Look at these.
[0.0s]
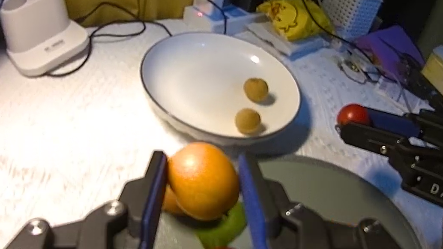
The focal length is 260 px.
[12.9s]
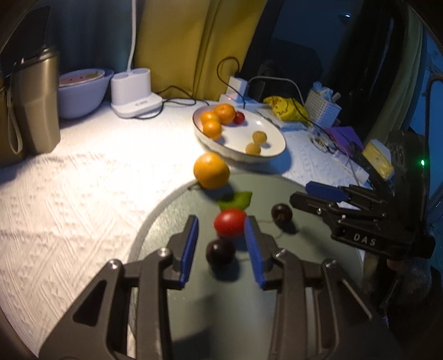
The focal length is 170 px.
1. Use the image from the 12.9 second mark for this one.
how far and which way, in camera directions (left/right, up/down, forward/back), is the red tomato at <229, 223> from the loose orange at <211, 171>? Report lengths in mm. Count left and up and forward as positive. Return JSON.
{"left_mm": -19, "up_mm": -50, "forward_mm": -27}
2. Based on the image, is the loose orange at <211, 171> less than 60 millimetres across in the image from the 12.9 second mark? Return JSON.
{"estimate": true}
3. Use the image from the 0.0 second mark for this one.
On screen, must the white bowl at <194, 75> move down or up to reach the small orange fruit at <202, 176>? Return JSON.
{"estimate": "down"}
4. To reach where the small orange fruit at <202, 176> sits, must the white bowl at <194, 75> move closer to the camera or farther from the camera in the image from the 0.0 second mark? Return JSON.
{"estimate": "closer"}
